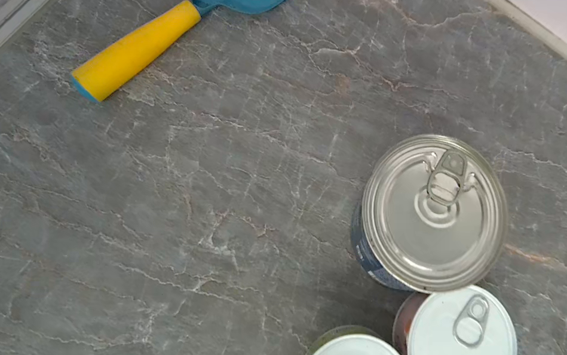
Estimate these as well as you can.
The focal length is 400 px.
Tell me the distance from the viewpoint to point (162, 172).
Approximately 35.0 cm

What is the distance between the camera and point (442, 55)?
Approximately 35.3 cm

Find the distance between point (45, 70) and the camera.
Approximately 37.6 cm

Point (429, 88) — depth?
Approximately 34.7 cm

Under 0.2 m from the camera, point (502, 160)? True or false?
False

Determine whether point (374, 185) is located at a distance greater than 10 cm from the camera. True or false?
True

